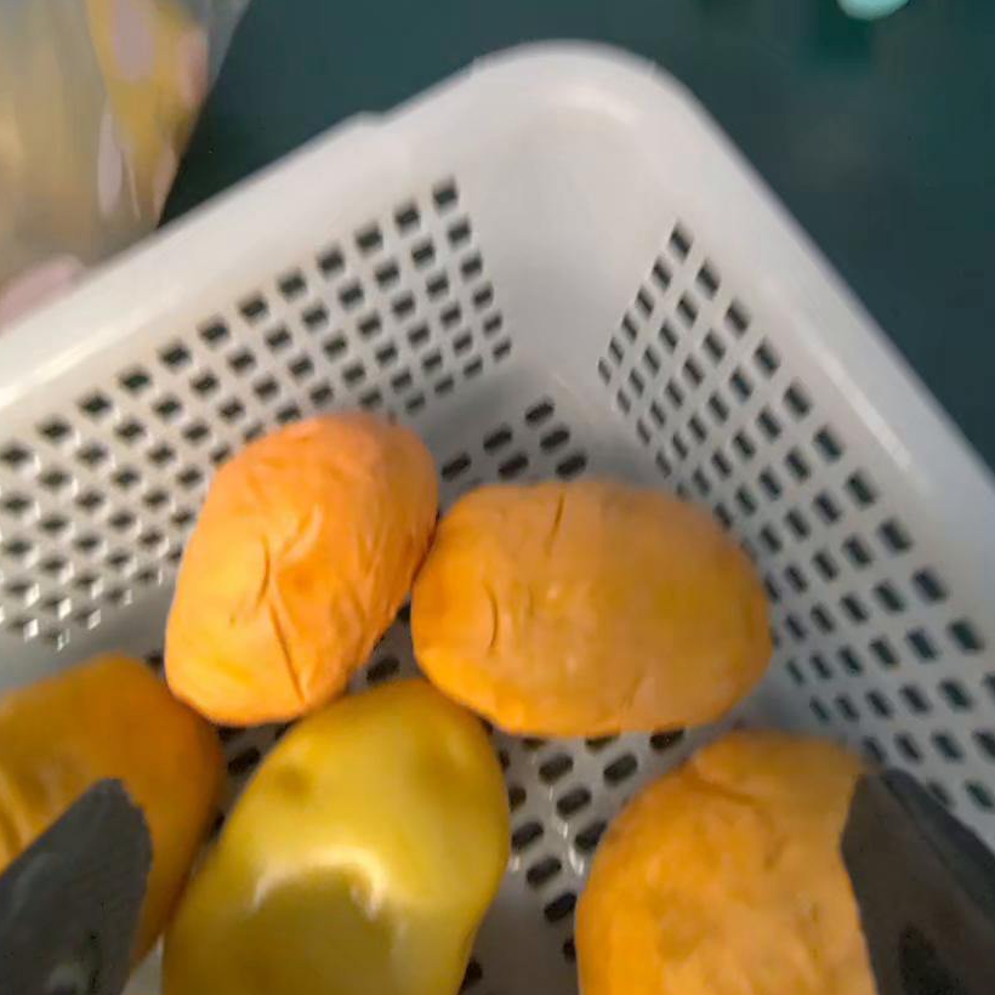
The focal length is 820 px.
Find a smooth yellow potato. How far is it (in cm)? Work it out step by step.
Location: (346, 885)
Endpoints: (235, 805), (476, 934)
Size in the image = sqrt((476 - 235)^2 + (934 - 805)^2) = 273 px
True size: about 6.5 cm
Depth = focal length * true size / size in the image = 820 * 6.5 / 273 = 19.5 cm
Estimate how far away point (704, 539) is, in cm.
20.4
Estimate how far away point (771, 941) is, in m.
0.178
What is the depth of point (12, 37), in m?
0.182
